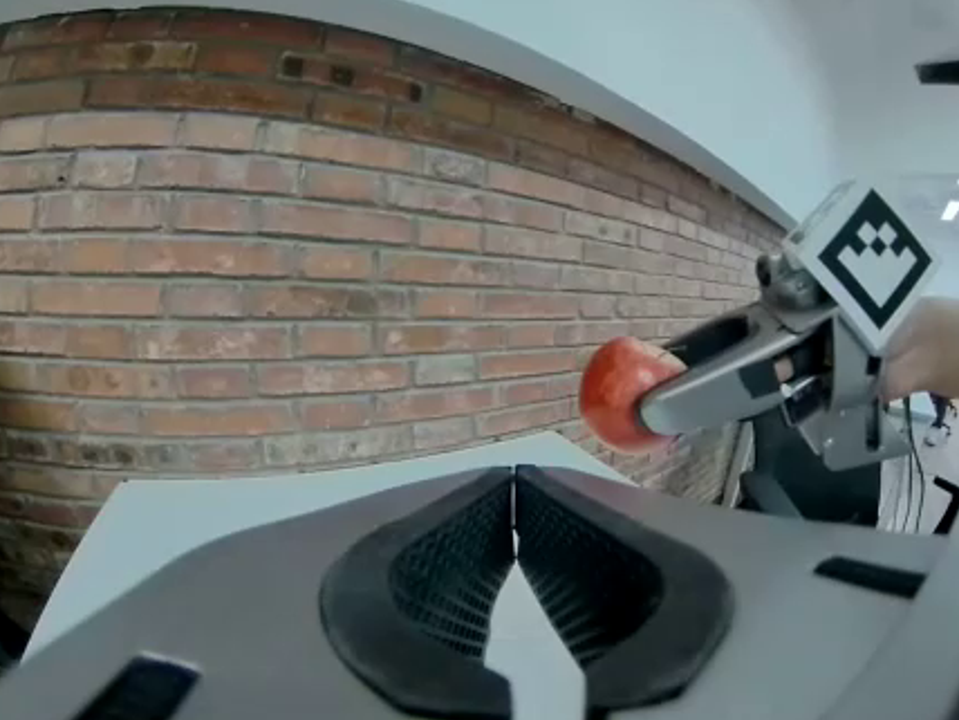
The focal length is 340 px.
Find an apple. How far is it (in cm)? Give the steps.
Pixel: (624, 368)
Edges: (616, 450), (639, 342)
Size in the image = sqrt((639 - 616)^2 + (450 - 342)^2) = 110 px
Actual size ≈ 6.7 cm
Depth = focal length * actual size / size in the image = 340 * 6.7 / 110 = 20.7 cm
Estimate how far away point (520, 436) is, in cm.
68.2
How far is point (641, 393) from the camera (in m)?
0.184
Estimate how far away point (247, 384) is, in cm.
41.3
